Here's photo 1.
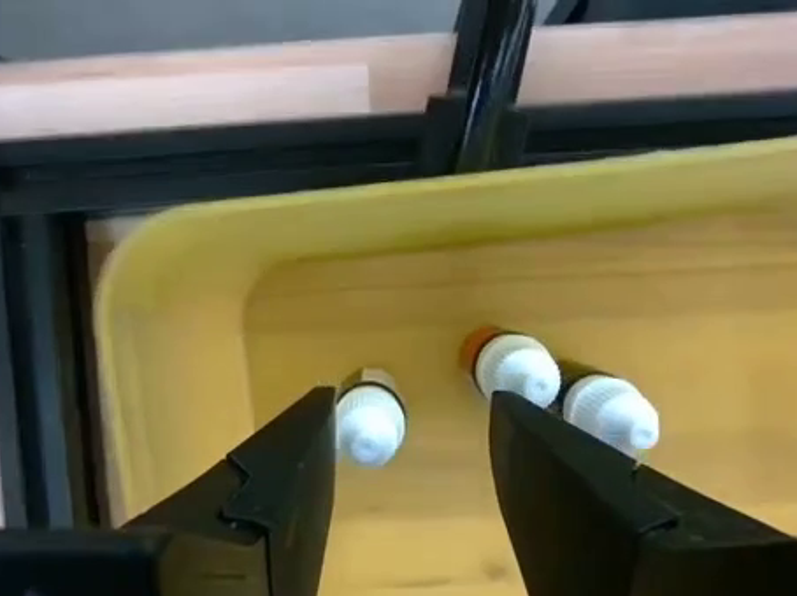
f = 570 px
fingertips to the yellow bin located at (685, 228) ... 8.0 centimeters to the right, 2.5 centimeters up, 6.6 centimeters forward
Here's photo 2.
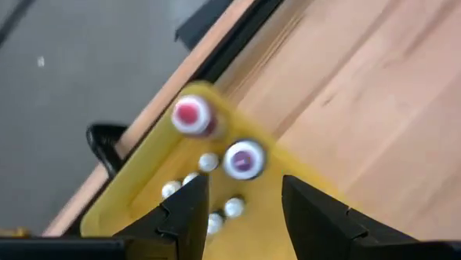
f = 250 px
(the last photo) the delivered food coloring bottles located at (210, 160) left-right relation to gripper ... left
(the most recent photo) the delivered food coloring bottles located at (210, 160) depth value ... 25.0 centimeters
